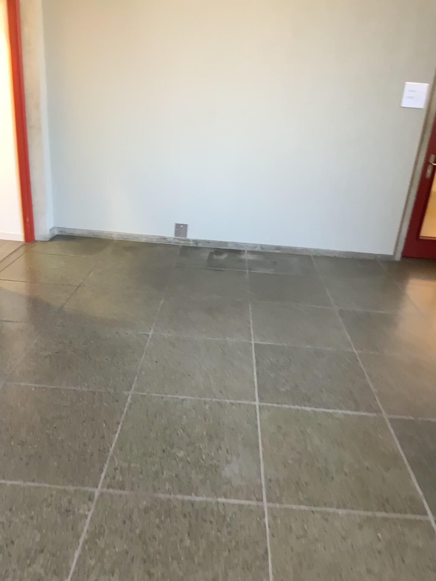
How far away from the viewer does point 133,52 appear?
4.41 m

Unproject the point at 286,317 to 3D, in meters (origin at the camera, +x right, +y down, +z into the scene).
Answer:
(0.52, 0.25, 3.62)

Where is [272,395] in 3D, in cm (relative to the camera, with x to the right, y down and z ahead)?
(31, 62, 269)

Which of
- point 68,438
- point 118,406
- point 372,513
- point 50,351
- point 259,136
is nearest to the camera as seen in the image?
point 372,513

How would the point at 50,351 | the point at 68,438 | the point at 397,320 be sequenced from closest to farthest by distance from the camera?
the point at 68,438, the point at 50,351, the point at 397,320

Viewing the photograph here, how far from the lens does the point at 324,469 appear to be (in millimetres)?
2176

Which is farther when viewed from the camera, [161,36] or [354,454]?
[161,36]

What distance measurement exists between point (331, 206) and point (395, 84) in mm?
1245

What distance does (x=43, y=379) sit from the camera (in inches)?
104

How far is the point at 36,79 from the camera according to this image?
4363 mm

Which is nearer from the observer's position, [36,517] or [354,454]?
[36,517]

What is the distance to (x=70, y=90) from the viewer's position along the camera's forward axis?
4.55 metres

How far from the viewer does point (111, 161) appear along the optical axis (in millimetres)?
4777

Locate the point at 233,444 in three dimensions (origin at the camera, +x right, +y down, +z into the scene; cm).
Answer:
(8, 77, 229)

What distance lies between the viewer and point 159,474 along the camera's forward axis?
2078 millimetres

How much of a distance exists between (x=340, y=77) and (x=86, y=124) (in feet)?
8.02

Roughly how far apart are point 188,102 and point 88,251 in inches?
67.5

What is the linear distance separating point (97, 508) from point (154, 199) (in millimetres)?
3498

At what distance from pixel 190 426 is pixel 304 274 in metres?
2.41

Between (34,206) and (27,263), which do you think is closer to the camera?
(27,263)

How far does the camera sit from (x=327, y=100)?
4508 mm

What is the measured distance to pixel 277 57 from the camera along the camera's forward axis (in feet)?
14.4

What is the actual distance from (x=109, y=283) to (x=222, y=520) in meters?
2.43
